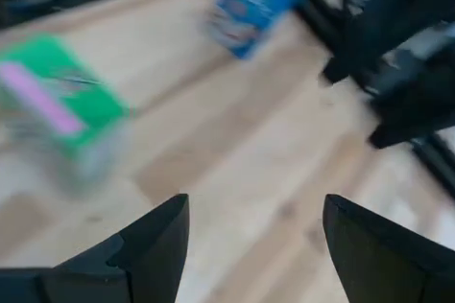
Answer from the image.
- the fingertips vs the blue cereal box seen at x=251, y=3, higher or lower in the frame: lower
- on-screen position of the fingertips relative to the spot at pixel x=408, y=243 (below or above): above
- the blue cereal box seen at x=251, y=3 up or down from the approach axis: up
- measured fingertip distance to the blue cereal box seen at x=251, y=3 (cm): 31.9
